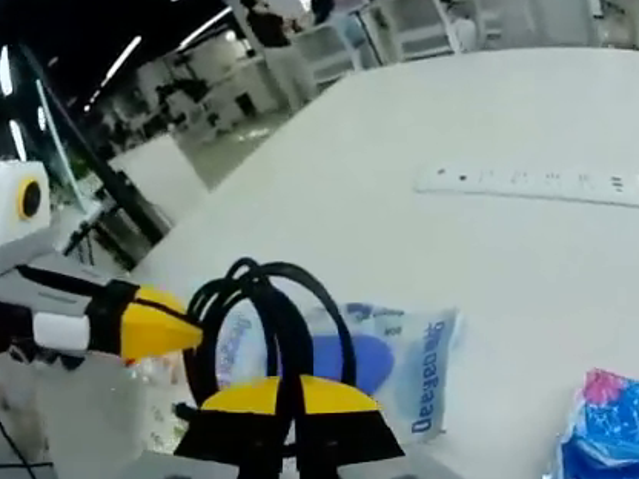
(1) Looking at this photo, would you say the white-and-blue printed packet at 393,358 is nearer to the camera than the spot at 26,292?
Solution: no
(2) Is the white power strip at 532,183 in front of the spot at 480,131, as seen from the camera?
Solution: yes
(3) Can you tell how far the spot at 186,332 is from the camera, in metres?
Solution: 0.165 m
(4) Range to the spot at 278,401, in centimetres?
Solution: 9.2 cm
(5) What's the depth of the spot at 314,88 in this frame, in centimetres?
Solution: 272.3 cm
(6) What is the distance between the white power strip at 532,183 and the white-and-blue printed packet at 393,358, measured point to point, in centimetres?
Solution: 24.9 cm
